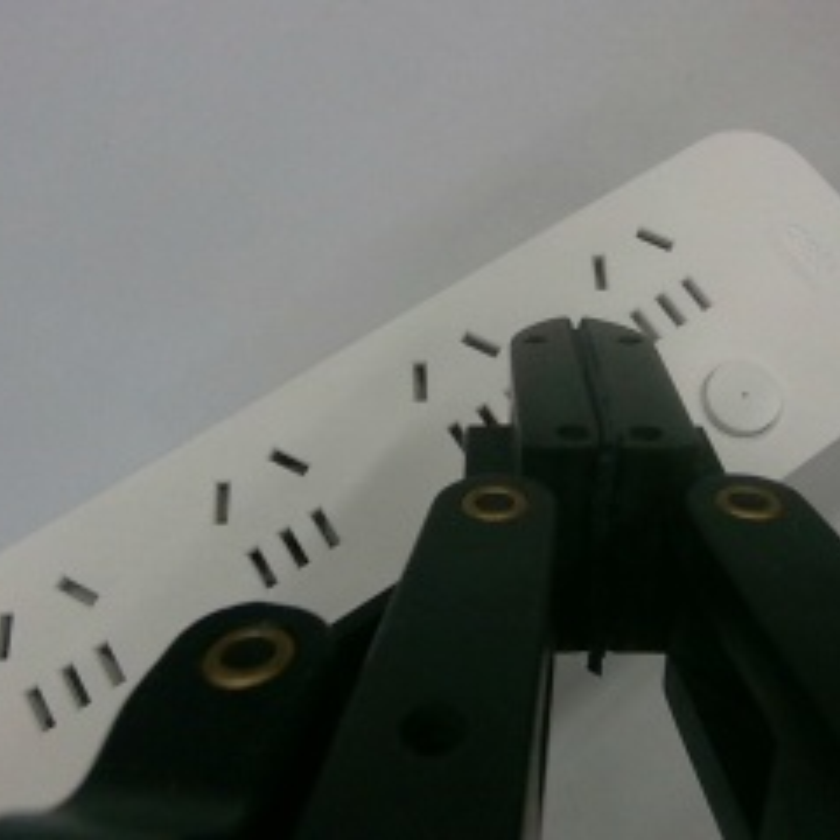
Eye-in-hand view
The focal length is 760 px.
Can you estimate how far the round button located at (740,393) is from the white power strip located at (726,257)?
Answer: 3.0 cm
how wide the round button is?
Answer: 1.5 cm
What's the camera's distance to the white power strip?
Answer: 15.2 cm
